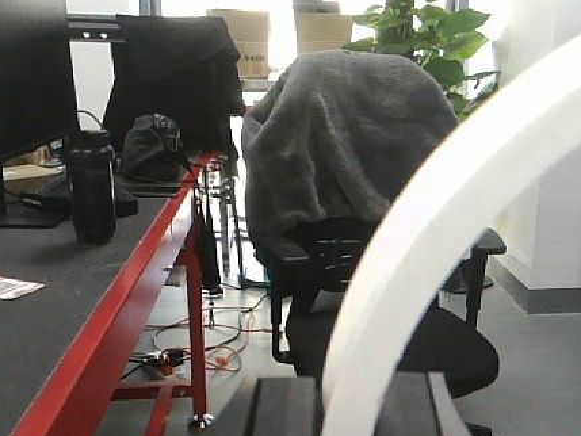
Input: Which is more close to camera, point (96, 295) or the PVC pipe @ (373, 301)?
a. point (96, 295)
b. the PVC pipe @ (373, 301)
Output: b.
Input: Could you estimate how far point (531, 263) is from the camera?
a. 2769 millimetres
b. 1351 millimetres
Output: a.
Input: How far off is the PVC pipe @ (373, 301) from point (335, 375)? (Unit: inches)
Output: 0.5 inches
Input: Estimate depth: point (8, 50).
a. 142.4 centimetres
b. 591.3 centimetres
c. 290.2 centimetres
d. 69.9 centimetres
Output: a.
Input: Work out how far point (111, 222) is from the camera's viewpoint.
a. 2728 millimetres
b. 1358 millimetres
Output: b.
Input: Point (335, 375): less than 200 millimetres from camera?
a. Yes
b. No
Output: a.
